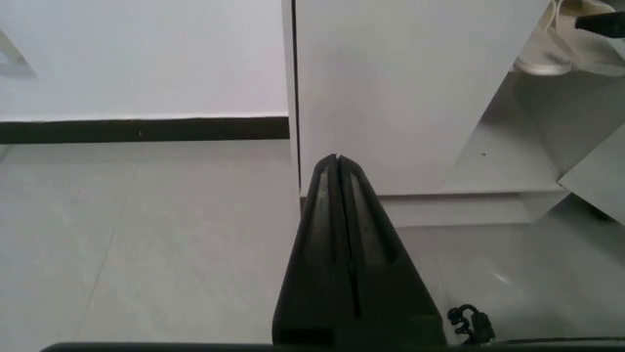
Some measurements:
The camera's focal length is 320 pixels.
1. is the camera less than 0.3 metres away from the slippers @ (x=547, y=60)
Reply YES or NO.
NO
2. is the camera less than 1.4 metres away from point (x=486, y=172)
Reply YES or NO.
YES
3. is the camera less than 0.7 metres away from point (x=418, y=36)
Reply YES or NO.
YES
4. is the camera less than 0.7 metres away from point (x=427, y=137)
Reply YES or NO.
YES
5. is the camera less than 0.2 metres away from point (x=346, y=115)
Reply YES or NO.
NO
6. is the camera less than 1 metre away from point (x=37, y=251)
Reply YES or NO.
YES
